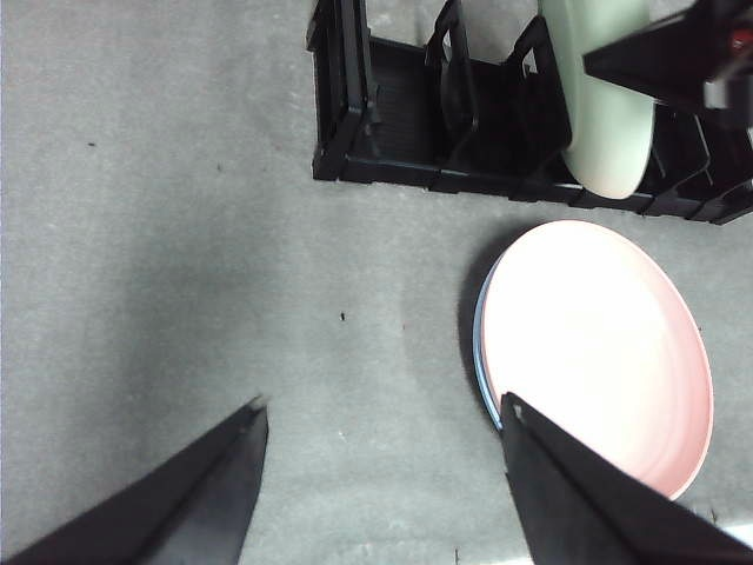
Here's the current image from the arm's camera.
Needed: the hand-frame displacement taking the fingertips to the black rack seen at (435, 118). I need it in centimeters. Use a full sentence. My fingers reach the black rack seen at (435, 118) once I move 3.7cm right, 4.7cm up and 31.1cm forward.
The pink plate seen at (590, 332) closer than 10cm to the fingertips? no
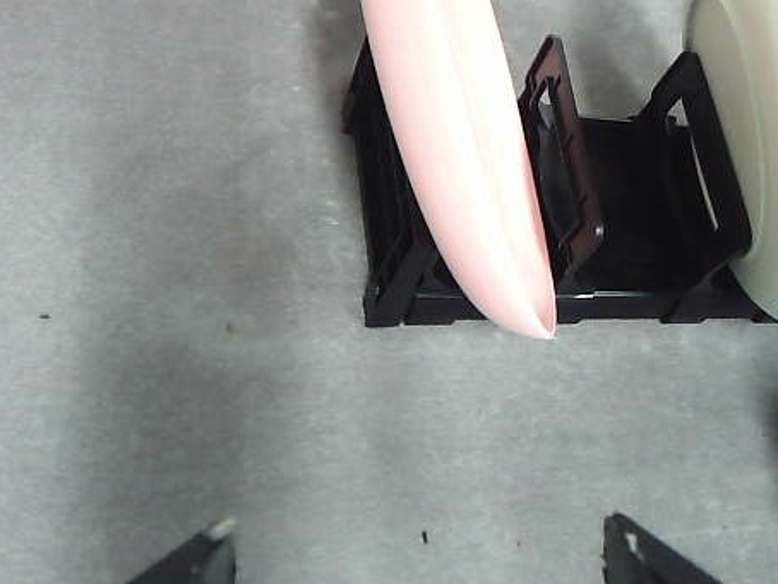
Needed: the hand-frame displacement taking the fingertips to the pink plate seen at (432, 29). I need it in centimeters. Use a full sentence. My fingers reach the pink plate once I move 0.2cm right, 8.0cm up and 13.7cm forward.
The black rack seen at (638, 242) closer than 80cm to the fingertips? yes
